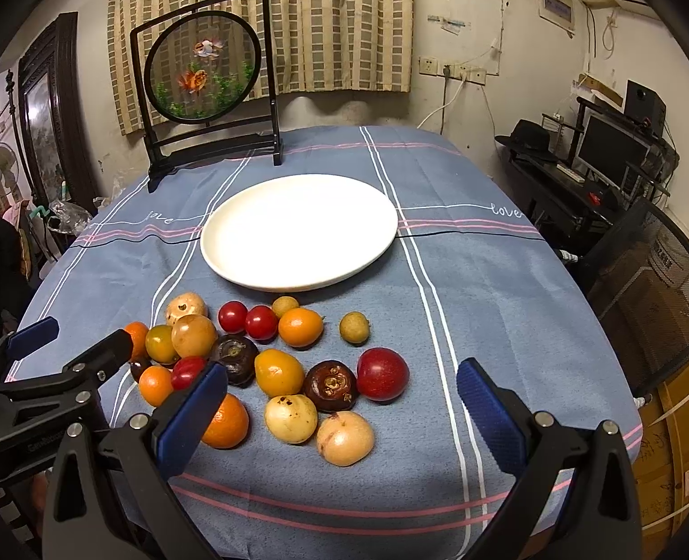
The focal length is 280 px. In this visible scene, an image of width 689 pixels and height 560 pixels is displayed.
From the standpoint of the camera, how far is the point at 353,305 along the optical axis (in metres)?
0.275

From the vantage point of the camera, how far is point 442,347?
23.5 centimetres

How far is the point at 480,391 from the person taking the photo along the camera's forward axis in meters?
0.085

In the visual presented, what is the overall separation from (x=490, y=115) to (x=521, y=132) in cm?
21.8

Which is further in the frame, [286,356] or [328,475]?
[286,356]

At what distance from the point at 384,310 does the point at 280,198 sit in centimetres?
26.3

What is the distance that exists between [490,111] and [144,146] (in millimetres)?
1812

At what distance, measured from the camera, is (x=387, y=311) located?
26.8 centimetres

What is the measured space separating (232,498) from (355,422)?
10.9 cm

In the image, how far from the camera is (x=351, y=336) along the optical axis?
236mm

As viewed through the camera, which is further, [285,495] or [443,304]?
[443,304]

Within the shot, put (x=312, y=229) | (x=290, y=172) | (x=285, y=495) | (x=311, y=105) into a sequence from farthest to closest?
(x=311, y=105) → (x=290, y=172) → (x=312, y=229) → (x=285, y=495)

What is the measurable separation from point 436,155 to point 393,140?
5.23 inches

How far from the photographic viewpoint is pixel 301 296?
0.929 feet

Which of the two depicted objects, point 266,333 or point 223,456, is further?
point 266,333

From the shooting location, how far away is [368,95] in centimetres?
104.4

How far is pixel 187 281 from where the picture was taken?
0.311 m

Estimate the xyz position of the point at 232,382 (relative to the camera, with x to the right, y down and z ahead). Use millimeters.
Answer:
(-93, 85, 205)

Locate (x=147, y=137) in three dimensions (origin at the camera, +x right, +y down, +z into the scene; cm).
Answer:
(-49.9, -36.3, 49.9)

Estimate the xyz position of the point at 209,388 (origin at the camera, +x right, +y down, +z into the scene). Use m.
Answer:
(-0.050, 0.040, 0.089)

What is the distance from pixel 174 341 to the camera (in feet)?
0.683

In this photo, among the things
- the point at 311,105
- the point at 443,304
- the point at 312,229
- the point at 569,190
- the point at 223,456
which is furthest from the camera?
the point at 311,105

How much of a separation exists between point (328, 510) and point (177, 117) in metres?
0.773
